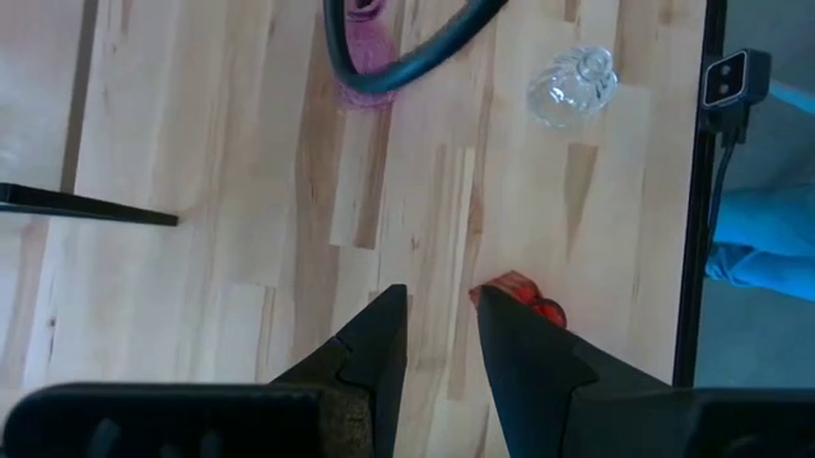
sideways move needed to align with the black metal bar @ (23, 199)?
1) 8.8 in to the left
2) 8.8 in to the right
1) 8.8 in to the left
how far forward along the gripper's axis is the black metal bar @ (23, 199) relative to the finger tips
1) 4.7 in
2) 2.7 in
1) 4.7 in
